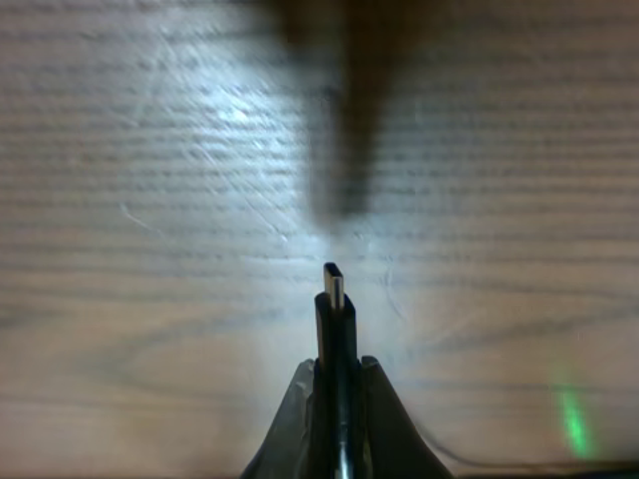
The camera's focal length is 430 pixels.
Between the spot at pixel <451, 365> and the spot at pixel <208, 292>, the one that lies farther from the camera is the spot at pixel <451, 365>.
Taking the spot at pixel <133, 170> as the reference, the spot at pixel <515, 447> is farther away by 5.2 in.
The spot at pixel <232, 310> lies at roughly 5.1 in from the camera.
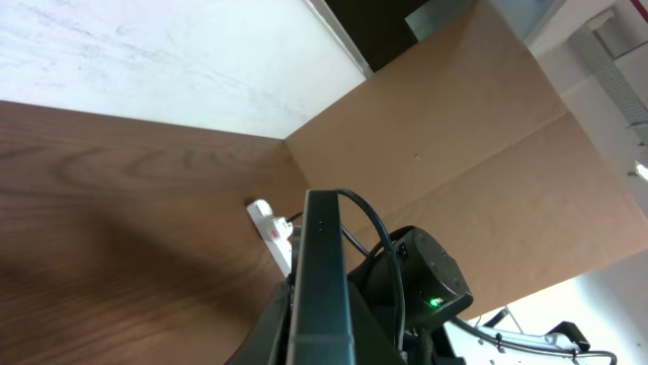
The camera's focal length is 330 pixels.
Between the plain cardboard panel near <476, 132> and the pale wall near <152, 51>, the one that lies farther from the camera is the plain cardboard panel.
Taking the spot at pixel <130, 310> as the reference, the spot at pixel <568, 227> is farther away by 18.9 in.
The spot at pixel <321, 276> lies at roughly 3.1 in from the camera.
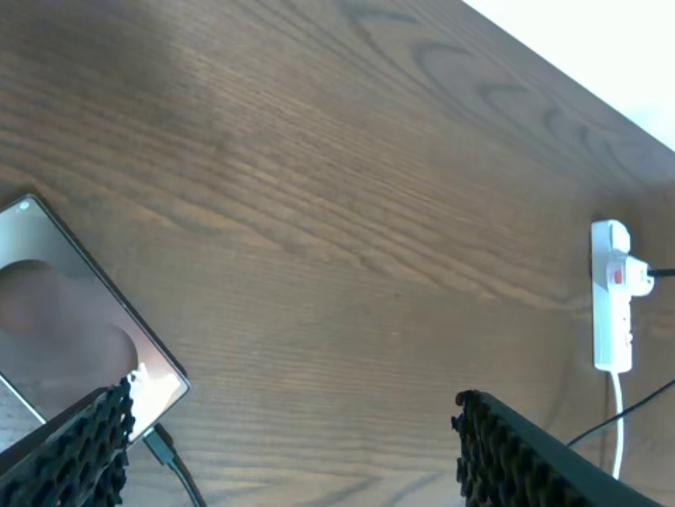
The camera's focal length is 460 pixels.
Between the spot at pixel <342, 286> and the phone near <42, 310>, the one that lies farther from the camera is the spot at pixel <342, 286>.
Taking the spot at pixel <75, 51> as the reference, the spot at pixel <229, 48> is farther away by 2.8 in.
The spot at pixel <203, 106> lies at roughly 13.7 in from the camera.
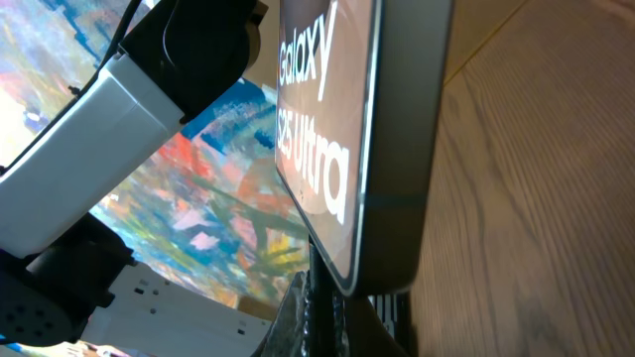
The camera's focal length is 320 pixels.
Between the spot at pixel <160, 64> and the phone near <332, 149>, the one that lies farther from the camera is the spot at pixel <160, 64>.
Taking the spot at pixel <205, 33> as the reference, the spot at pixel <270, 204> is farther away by 35.7 in.
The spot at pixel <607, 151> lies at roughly 12.2 in from the camera.
